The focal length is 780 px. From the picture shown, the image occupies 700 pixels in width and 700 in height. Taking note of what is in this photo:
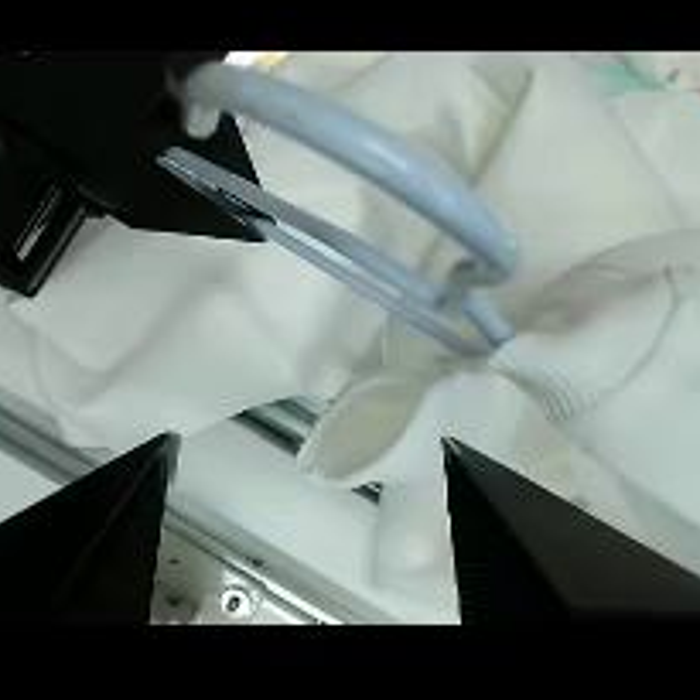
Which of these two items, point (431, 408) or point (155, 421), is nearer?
point (431, 408)

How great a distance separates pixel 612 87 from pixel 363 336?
0.182 metres

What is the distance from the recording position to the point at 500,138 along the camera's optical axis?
15.97 inches

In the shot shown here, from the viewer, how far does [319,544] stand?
0.507 metres

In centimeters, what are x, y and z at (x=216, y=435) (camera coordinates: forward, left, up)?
(50.3, 8.7, -5.6)

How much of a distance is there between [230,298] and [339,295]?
6.2cm

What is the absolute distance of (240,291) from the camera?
43.8cm

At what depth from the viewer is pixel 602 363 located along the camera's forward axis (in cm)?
22.2

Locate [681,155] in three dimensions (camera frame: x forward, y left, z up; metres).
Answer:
(0.428, -0.173, 0.102)

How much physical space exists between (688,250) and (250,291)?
0.233 meters

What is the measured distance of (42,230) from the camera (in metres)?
0.263

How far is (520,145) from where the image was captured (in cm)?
40.5

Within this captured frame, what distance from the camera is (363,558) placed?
499 millimetres

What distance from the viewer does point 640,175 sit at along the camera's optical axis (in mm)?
421

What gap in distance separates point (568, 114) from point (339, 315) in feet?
0.515

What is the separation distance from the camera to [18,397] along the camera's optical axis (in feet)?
1.727

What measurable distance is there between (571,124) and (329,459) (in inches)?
8.21

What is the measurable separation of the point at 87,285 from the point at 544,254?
0.260m

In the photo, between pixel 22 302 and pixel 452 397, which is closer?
pixel 452 397

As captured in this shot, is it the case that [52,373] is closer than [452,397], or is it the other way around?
[452,397]

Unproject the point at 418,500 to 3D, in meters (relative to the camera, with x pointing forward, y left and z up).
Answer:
(0.464, -0.040, -0.089)
